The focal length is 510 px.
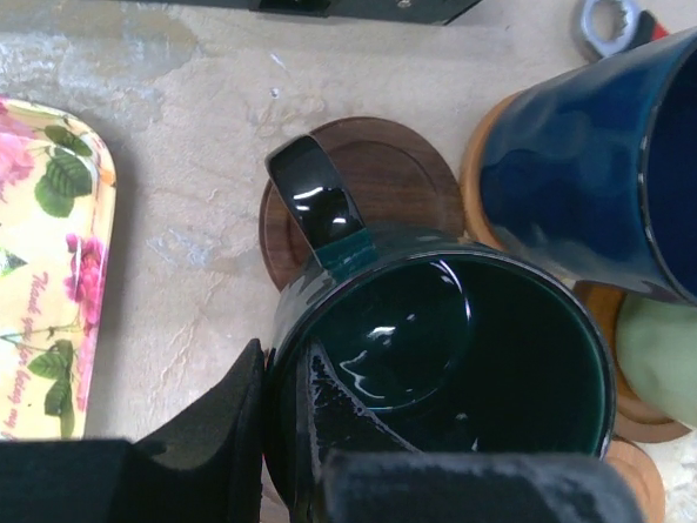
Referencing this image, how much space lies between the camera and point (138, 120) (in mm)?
184

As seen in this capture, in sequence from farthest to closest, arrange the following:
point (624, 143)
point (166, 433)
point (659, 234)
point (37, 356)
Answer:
point (659, 234), point (37, 356), point (624, 143), point (166, 433)

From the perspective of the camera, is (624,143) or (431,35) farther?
(431,35)

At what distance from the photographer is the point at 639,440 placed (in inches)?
10.52

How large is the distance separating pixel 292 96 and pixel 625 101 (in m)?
0.117

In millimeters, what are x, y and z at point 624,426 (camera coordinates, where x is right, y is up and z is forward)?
(138, -83, 262)

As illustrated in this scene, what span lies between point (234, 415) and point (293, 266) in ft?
0.390

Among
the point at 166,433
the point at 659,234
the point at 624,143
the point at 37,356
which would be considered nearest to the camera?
the point at 166,433

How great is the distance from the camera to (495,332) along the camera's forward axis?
166 mm

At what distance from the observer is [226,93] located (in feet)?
0.635

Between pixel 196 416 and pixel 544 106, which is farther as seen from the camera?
pixel 544 106

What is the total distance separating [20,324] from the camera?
0.575ft

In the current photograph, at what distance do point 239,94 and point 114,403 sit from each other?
0.131m

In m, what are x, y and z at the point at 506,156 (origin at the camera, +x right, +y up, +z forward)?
(0.062, 0.041, 0.204)

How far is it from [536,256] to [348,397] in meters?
0.141

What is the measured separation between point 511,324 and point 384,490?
0.447ft

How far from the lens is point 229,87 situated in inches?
7.63

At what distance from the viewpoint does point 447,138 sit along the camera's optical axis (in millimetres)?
226

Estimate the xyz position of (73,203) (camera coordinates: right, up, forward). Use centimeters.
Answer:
(-10.1, 2.1, 17.7)

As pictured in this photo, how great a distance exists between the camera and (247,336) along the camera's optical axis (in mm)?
206

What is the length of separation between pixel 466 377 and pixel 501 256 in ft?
0.224

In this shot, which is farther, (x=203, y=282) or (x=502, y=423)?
(x=203, y=282)

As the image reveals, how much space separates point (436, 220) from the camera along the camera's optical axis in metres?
0.222
